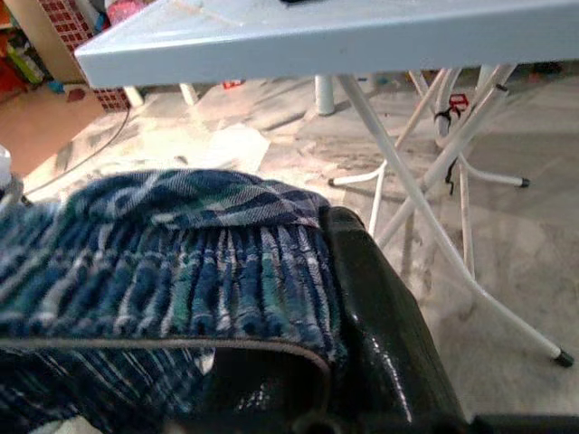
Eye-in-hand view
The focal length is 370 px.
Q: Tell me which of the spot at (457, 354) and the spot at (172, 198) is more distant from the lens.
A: The spot at (457, 354) is more distant.
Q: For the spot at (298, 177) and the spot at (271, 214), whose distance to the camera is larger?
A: The spot at (298, 177) is further.
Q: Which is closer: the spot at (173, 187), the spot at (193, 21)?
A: the spot at (173, 187)
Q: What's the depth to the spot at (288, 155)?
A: Somewhere near 1.405 m.
